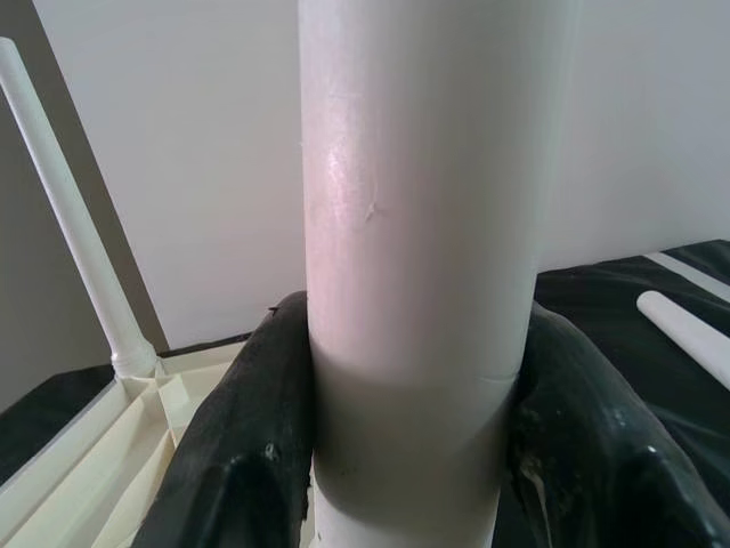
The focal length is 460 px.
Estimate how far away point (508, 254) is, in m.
0.06
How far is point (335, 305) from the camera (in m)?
0.07
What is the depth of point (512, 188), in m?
0.06
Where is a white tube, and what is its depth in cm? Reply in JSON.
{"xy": [431, 96], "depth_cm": 5.5}
